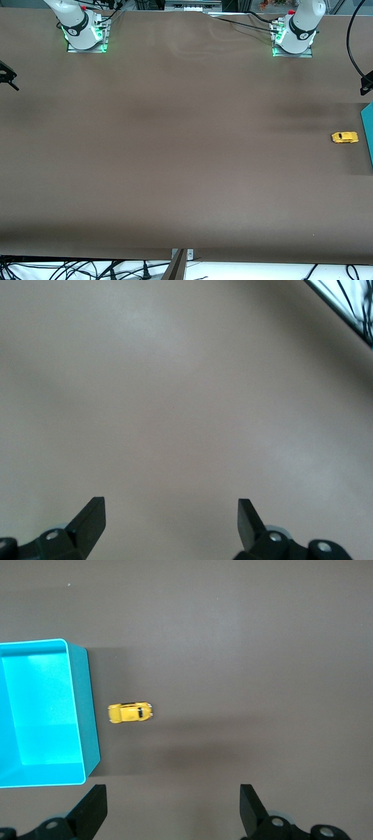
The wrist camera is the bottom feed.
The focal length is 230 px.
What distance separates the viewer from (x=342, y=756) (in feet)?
1.894

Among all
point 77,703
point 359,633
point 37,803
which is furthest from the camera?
point 37,803

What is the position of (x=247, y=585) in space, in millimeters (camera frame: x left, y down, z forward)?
(-135, -270, 517)

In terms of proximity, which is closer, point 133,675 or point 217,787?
point 133,675

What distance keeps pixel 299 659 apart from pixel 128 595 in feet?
1.430

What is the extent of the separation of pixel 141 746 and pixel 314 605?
540 millimetres

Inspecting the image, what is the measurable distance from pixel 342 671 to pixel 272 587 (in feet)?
0.862

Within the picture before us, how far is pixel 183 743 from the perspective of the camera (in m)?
0.588

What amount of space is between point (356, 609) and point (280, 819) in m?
0.603

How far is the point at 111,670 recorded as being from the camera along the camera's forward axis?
562 mm

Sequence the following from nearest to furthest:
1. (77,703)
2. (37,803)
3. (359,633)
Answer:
(77,703) < (359,633) < (37,803)

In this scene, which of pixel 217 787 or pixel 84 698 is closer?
pixel 84 698

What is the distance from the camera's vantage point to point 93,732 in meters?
0.567

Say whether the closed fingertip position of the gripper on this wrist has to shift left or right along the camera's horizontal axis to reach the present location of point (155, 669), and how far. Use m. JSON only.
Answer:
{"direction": "left", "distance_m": 0.070}

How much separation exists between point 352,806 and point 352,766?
0.377 ft

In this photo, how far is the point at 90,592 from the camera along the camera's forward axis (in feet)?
1.744

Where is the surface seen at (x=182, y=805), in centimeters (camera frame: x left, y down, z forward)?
(1.7, 28.4, 61.8)

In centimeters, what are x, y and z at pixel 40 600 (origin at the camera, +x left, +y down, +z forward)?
(35.6, -24.6, 53.9)

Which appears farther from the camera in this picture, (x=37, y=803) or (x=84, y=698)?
(x=37, y=803)

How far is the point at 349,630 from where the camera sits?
1.722ft

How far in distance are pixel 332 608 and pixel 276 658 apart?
0.166 m

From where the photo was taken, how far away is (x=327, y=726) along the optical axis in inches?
22.25

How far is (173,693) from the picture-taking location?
0.567 meters

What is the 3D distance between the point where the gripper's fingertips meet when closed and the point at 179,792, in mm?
483

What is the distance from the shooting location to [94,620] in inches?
21.36

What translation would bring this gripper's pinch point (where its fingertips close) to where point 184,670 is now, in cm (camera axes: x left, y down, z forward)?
(-0.1, -14.1, 39.1)

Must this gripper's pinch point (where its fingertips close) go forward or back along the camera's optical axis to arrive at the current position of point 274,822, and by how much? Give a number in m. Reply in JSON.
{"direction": "back", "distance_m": 0.061}
